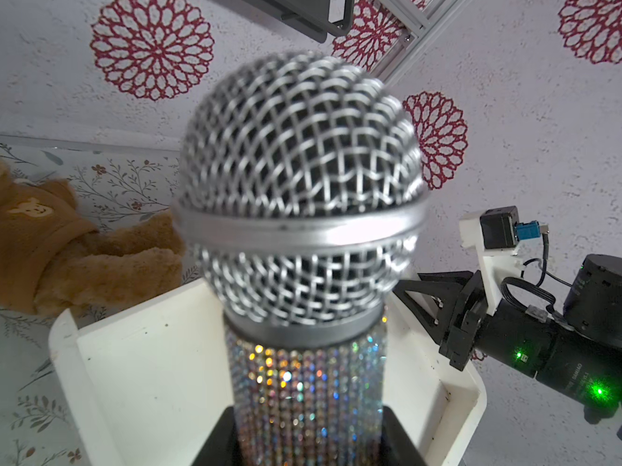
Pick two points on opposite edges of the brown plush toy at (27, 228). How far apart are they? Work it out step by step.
True size ≈ 13.9 cm
Edge pixels: (6, 306), (39, 185)
Size in pixels = √((39 − 6)² + (306 − 185)²) = 125 px
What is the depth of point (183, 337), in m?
0.30
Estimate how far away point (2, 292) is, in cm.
30.8
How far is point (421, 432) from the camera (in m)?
0.34
